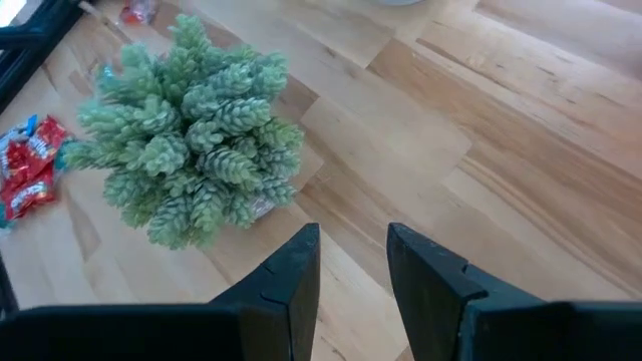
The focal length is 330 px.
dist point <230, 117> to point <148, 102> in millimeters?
45 mm.
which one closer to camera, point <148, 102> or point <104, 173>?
Point <148, 102>.
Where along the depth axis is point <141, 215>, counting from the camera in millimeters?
208 mm.
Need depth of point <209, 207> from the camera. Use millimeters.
191 mm.
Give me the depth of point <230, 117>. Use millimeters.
187 mm.
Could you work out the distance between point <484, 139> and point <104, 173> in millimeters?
407 mm.
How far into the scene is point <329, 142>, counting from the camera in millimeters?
289 mm.
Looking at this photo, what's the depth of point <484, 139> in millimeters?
244 mm.
